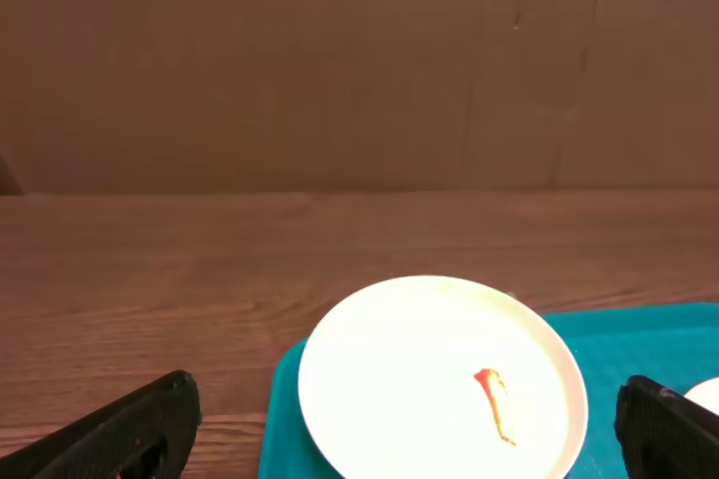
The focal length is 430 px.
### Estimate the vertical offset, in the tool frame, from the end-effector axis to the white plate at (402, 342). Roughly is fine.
down 0.14 meters

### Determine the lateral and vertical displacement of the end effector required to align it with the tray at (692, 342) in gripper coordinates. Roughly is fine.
right 0.24 meters / down 0.16 meters

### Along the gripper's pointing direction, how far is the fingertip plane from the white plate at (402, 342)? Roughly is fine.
0.19 meters

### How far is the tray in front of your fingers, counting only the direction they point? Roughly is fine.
0.22 meters

